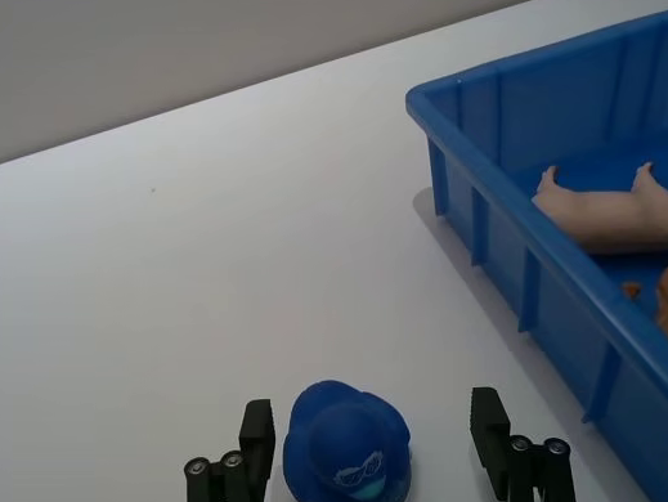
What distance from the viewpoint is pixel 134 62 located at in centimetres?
43.7

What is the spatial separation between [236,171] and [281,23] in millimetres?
189

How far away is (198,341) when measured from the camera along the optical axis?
241 mm

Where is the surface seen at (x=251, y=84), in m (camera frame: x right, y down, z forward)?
(-0.078, -0.157, 0.477)

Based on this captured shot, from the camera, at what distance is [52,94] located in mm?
431

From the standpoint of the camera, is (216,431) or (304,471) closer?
(304,471)

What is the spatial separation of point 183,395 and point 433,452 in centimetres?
10.8

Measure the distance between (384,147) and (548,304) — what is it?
18.6cm

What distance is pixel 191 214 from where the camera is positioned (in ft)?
1.032

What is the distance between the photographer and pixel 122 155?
15.17 inches

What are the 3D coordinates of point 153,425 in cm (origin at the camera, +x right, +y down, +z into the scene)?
(-7.6, 7.3, 21.5)

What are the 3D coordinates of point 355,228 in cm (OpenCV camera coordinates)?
(1.2, -1.3, 28.4)

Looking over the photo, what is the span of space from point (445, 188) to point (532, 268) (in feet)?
0.301

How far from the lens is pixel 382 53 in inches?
17.84

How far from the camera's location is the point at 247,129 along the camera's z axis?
0.387 m

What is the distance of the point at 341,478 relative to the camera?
0.475 feet

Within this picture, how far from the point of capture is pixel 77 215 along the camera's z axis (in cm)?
33.4

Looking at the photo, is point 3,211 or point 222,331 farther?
point 3,211

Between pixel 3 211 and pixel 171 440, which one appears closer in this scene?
pixel 171 440

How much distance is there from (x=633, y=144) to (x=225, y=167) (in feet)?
0.838

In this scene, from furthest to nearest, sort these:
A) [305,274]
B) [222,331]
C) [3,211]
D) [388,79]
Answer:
[388,79] → [3,211] → [305,274] → [222,331]

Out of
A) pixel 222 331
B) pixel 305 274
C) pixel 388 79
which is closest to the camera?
pixel 222 331

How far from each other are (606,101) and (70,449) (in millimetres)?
309
